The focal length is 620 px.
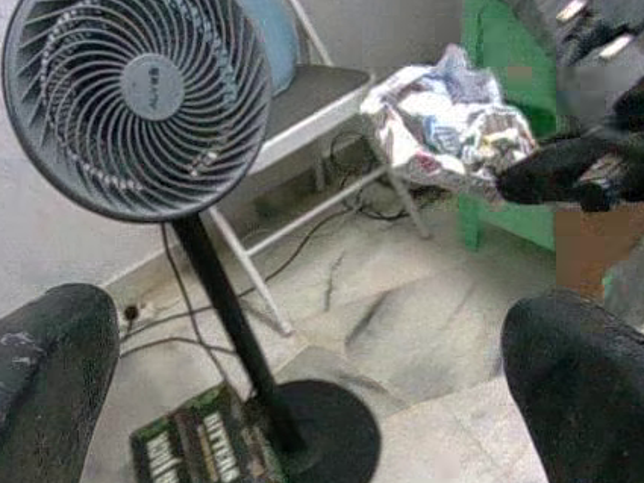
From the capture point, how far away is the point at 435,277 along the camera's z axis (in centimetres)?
125.9

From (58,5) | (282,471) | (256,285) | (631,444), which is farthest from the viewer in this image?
(256,285)

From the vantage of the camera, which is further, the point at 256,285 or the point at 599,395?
the point at 256,285

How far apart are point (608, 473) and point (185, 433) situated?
2.960 feet

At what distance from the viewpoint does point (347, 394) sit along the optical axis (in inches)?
41.45

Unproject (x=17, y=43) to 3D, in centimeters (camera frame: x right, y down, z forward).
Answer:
(-26.0, -16.9, 51.6)

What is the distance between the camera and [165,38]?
582 mm

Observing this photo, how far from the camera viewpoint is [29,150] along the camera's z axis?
535 mm

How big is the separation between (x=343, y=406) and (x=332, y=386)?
0.157 feet

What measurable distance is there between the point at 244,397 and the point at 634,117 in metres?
1.009

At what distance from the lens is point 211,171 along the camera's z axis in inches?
24.48

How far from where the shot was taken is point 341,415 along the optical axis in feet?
3.348

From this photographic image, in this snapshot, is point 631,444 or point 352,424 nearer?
point 631,444

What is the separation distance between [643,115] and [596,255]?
797mm

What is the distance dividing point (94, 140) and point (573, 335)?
548mm

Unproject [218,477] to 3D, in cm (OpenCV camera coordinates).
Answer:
(-14.4, 33.1, 83.2)

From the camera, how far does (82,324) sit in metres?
0.082

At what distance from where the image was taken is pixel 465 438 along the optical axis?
961mm

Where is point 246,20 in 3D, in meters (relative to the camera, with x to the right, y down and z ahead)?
(-0.075, -0.216, 0.616)

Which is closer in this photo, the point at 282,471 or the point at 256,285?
the point at 282,471

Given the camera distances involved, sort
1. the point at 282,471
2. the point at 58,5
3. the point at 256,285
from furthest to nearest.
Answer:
the point at 256,285 > the point at 282,471 > the point at 58,5

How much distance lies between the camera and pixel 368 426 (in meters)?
0.995

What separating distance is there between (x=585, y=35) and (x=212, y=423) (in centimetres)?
82.6
